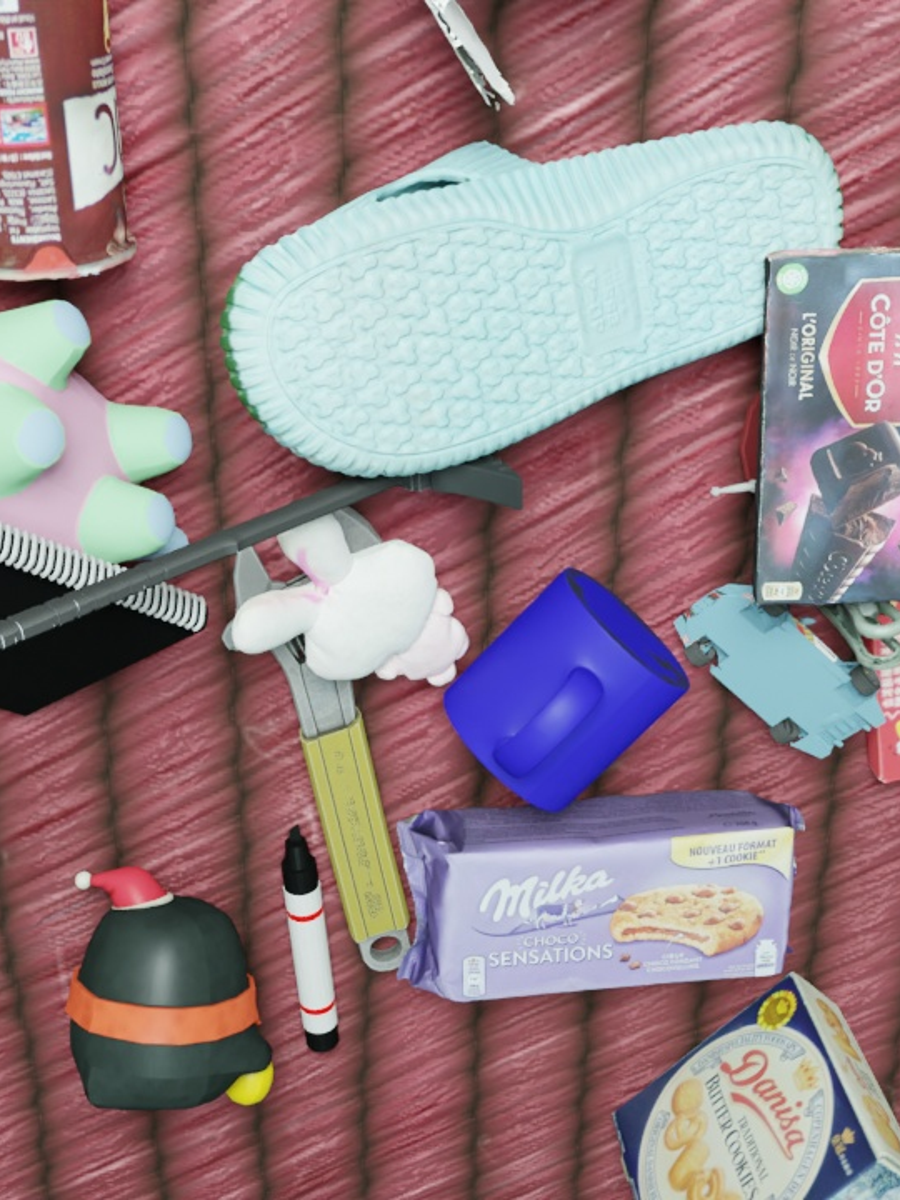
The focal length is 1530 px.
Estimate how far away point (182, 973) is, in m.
0.724
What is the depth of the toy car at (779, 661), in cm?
74.3
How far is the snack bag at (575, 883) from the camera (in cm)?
78.4
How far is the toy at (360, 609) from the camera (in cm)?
68.9
